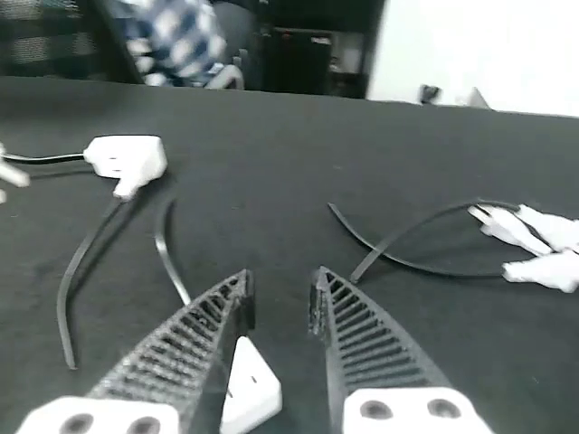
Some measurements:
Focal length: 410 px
Taking depth into account, what's the distance between the spot at pixel x=193, y=413 and the block @ x=245, y=384? Tell me briefly.
Around 116 millimeters, point to point.
What is the Euclidean distance between the spot at pixel x=497, y=207 and the spot at pixel x=92, y=127? Tell me briefly.
Straight line: 326 millimeters.
Give me the range from the camera to the spot at pixel x=459, y=312. Tell me briefly.
That's 223 millimeters.
For the log: distance between the spot at pixel x=148, y=217 and the spot at pixel x=459, y=312? Tell me briefly.
Around 195 millimeters.
If you measured straight from the spot at pixel x=443, y=288 to the spot at pixel x=393, y=126 with a ruler, what would you get? Tell me briefly.
I get 165 millimeters.
How far into the scene is the block @ x=245, y=384, counting from the camera? Tell me briefly.
About 186 millimeters from the camera.
